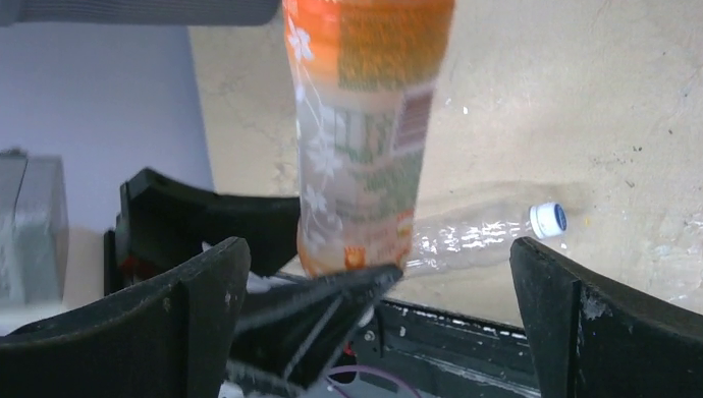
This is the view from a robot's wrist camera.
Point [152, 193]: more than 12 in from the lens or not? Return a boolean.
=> false
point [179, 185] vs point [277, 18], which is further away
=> point [277, 18]
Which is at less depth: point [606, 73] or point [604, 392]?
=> point [604, 392]
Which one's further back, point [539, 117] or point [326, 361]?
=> point [539, 117]
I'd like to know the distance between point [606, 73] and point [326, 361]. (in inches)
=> 12.6
